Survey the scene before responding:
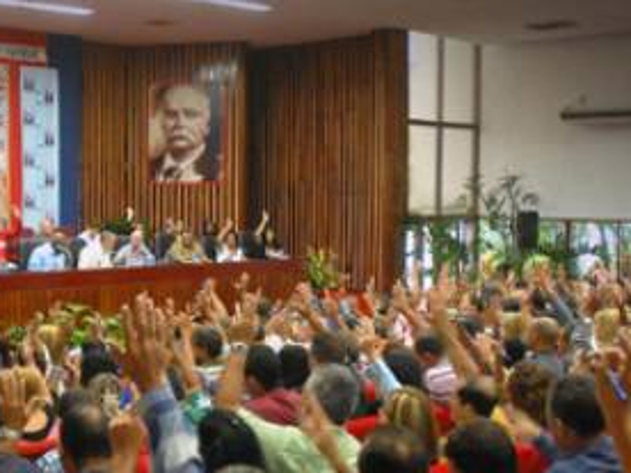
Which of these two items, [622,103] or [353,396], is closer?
[353,396]

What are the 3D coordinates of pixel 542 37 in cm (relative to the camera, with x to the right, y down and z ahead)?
(319, -281, 1546)

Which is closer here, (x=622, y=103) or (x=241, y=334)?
(x=241, y=334)

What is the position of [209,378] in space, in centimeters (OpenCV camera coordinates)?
(-52, 69, 506)

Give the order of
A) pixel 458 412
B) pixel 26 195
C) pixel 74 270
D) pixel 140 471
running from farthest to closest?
pixel 26 195 > pixel 74 270 > pixel 458 412 > pixel 140 471

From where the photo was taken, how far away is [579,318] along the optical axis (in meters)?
7.19

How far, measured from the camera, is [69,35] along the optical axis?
13851 millimetres

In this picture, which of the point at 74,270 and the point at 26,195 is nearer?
the point at 74,270

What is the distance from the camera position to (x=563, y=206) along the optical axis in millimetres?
16165

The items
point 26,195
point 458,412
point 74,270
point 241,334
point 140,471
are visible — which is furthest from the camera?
point 26,195

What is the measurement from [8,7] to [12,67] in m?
1.71

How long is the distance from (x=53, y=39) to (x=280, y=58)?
3453mm

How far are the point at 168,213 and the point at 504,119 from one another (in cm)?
548

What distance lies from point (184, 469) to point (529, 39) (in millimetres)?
14453

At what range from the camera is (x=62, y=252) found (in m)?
11.0

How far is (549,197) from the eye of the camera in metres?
16.3

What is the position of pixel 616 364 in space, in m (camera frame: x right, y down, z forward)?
(0.73, 0.32, 2.66)

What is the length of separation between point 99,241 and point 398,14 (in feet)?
14.9

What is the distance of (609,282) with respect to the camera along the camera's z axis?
27.0ft

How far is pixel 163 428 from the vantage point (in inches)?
80.3

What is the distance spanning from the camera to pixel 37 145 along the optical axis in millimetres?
13615

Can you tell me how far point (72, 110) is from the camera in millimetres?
14019

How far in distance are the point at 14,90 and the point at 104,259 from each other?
324cm
